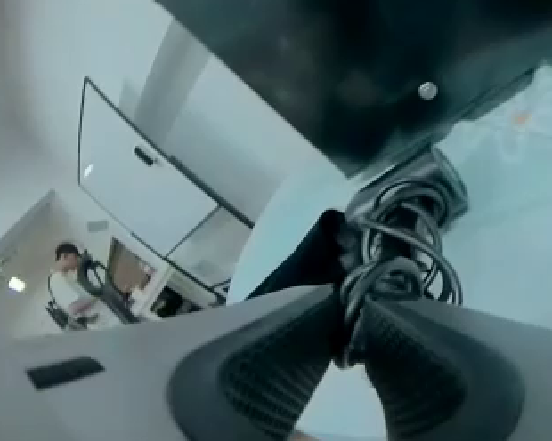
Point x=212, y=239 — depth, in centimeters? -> 232.9 centimeters
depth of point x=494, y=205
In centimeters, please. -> 19.1 centimeters
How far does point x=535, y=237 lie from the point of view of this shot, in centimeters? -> 14.6 centimeters
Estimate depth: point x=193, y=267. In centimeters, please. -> 309.3 centimeters
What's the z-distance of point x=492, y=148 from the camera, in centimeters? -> 21.6 centimeters
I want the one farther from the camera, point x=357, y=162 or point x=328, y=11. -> point x=357, y=162
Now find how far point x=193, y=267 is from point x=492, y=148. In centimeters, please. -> 315.1 centimeters
